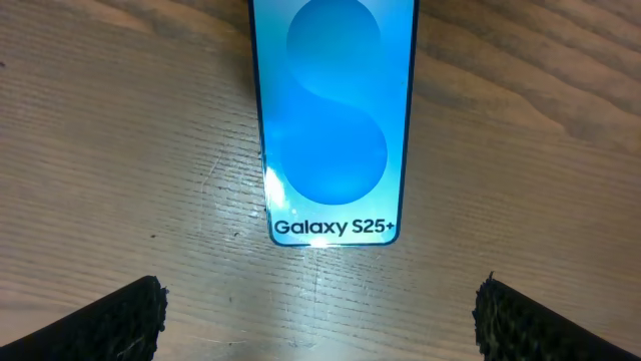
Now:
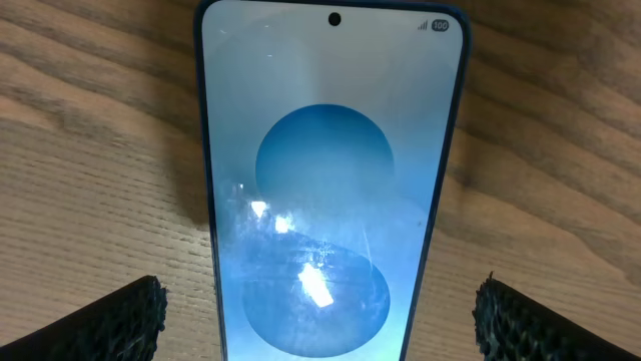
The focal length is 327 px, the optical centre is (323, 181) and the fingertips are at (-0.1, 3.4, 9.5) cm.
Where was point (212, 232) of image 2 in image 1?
[258, 97]
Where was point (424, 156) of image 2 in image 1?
[400, 30]
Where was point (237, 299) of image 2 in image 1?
[276, 147]
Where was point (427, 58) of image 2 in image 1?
out of view
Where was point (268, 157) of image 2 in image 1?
[295, 34]
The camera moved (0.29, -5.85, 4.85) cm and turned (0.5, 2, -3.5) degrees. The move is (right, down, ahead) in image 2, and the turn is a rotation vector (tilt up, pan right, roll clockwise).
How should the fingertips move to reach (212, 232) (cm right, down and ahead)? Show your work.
In image 1: (258, 97)
Lens distortion: small
Without the rotation = (258, 97) rotated by (-0.5, -2, 3.5) degrees = (251, 95)
Shift in y = 95 - 232 = -137 px
Pixels from centre = 95 - 181 = -86 px
Depth = (focal length * move down - pixels from centre * move ahead) / shift = (327 * (-5.85) - (-86) * 4.85) / (-137) = (-1912.95 - (-417.1)) / (-137) = -1495.85 / (-137) = 10.9 cm
Right of the camera = (x - centre x) * depth / focal length = (212 - 323) * 10.9 / 327 = -3.7 cm
Down from the camera = (y - centre y) * depth / focal length = (232 - 181) * 10.9 / 327 = 1.7 cm
Offset = (right, down, depth) - fingertips = (-3.7, 1.7, 10.9) - (-0.1, 3.4, 9.5) = (-3.6, -1.7, 1.4) cm
Between the fingers? no
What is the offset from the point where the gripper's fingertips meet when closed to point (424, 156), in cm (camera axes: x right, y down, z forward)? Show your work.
In image 1: (400, 30)
Lens distortion: small
Without the rotation = (400, 30) rotated by (-0.5, -2, 3.5) degrees = (397, 39)
Shift in y = 39 - 156 = -117 px
Pixels from centre = 39 - 181 = -142 px
Depth = (focal length * move down - pixels from centre * move ahead) / shift = (327 * (-5.85) - (-142) * 4.85) / (-117) = (-1912.95 - (-688.7)) / (-117) = -1224.25 / (-117) = 10.5 cm
Right of the camera = (x - centre x) * depth / focal length = (424 - 323) * 10.5 / 327 = 3.2 cm
Down from the camera = (y - centre y) * depth / focal length = (156 - 181) * 10.5 / 327 = -0.8 cm
Offset = (right, down, depth) - fingertips = (3.2, -0.8, 10.5) - (-0.1, 3.4, 9.5) = (3.3, -4.2, 1.0) cm
Between the fingers? no
